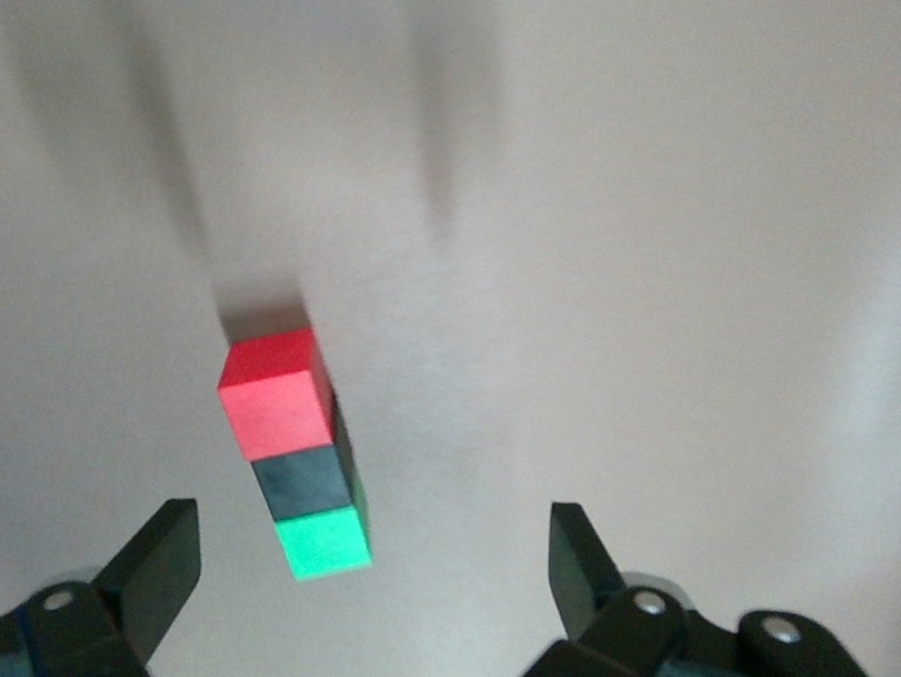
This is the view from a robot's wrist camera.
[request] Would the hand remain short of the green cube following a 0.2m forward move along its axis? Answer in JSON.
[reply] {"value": false}
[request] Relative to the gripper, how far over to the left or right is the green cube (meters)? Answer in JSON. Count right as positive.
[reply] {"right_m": -0.024}
